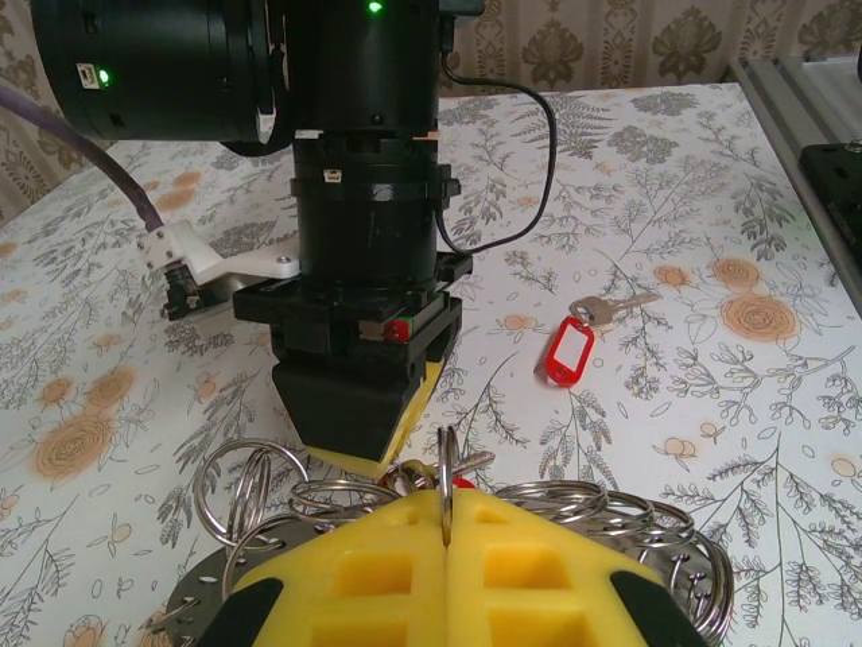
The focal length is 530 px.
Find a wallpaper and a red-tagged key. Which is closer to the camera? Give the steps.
Wallpaper: at (540, 43), depth ~ 58.6 cm
Red-tagged key: at (570, 351), depth ~ 29.1 cm
Comparison: 29.1 < 58.6
Answer: red-tagged key
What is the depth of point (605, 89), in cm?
60.7
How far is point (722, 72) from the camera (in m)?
0.57
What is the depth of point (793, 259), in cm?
32.9
